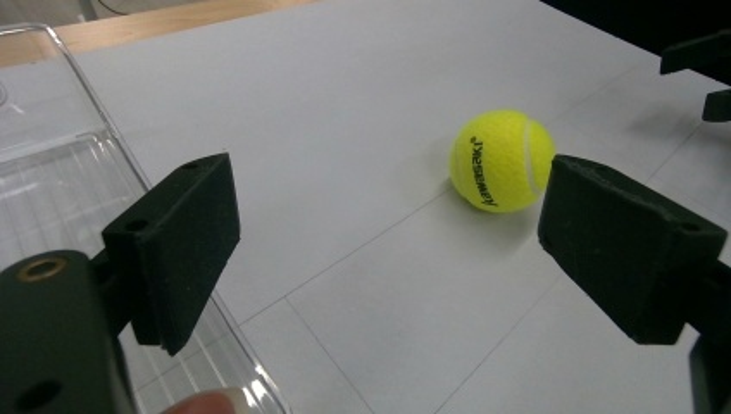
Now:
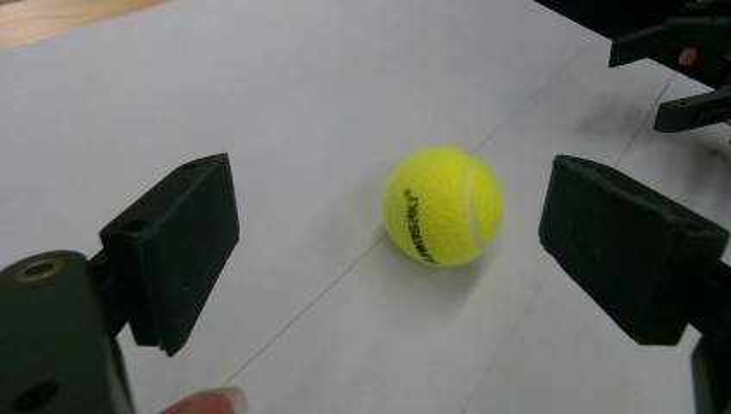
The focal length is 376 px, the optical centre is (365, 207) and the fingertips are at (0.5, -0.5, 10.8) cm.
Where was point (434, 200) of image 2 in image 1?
[497, 143]
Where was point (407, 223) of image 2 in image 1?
[472, 164]
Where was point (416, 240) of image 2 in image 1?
[478, 179]
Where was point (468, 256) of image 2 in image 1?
[523, 197]
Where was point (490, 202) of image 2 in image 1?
[544, 150]
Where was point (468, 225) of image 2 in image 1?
[525, 166]
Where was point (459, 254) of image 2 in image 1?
[515, 194]
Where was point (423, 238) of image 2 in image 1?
[485, 177]
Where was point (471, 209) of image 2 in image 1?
[528, 153]
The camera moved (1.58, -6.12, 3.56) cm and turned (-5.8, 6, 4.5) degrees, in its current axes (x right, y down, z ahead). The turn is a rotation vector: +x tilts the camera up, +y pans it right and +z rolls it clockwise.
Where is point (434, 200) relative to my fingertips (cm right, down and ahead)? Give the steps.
Match in image 1: (497, 143)
Lens distortion: small
With the camera's turn undone = (497, 143) rotated by (5.8, -6, -4.5) degrees = (450, 97)
Parallax in y = 97 - 200 = -103 px
Pixels from centre = 97 - 207 = -110 px
Depth = (focal length * move down - pixels from centre * move ahead) / parallax = (376 * (-6.12) - (-110) * 3.56) / (-103) = (-2301.12 - (-391.6)) / (-103) = -1909.52 / (-103) = 18.5 cm
Right of the camera = (x - centre x) * depth / focal length = (434 - 365) * 18.5 / 376 = 3.4 cm
Down from the camera = (y - centre y) * depth / focal length = (200 - 207) * 18.5 / 376 = -0.3 cm
Offset = (right, down, depth) - fingertips = (3.4, -0.3, 18.5) - (0.5, -0.5, 10.8) = (2.9, 0.2, 7.7) cm
Between the fingers? no
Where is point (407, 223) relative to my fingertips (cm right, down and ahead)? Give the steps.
Match in image 1: (472, 164)
Lens distortion: small
With the camera's turn undone = (472, 164) rotated by (5.8, -6, -4.5) degrees = (427, 120)
Parallax in y = 120 - 223 = -103 px
Pixels from centre = 120 - 207 = -87 px
Depth = (focal length * move down - pixels from centre * move ahead) / parallax = (376 * (-6.12) - (-87) * 3.56) / (-103) = (-2301.12 - (-309.72)) / (-103) = -1991.4 / (-103) = 19.3 cm
Right of the camera = (x - centre x) * depth / focal length = (407 - 365) * 19.3 / 376 = 2.2 cm
Down from the camera = (y - centre y) * depth / focal length = (223 - 207) * 19.3 / 376 = 0.8 cm
Offset = (right, down, depth) - fingertips = (2.2, 0.8, 19.3) - (0.5, -0.5, 10.8) = (1.7, 1.3, 8.5) cm
Between the fingers? no
